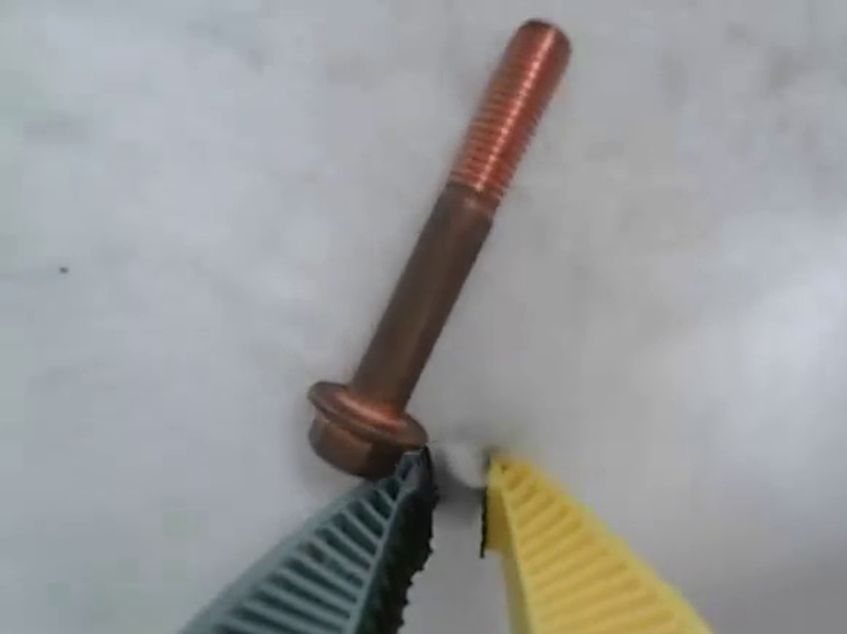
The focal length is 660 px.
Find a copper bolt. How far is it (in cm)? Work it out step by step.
Position in the image: (439, 263)
Opposite edges: (338, 467), (559, 81)
Apparent span = sqrt((559 - 338)^2 + (467 - 81)^2) = 445 px
Actual span ≈ 7.8 cm
Distance = focal length * actual span / apparent span = 660 * 7.8 / 445 = 11.6 cm
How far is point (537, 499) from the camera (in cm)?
11.3
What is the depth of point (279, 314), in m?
0.122
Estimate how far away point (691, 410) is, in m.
0.130
